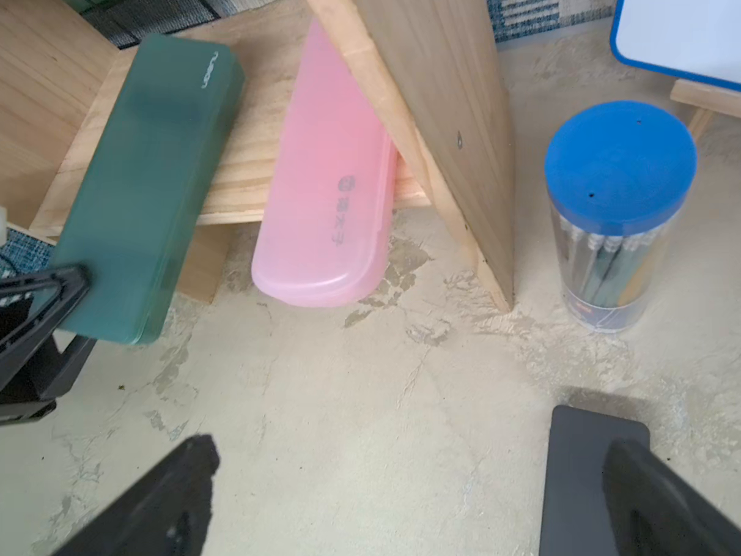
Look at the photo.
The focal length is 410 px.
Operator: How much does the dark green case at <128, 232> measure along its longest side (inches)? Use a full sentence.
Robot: The estimate for the length of the dark green case at <128, 232> is 8 inches.
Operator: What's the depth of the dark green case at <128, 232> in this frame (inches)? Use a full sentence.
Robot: Looking through the camera, the dark green case at <128, 232> is about 11 inches away.
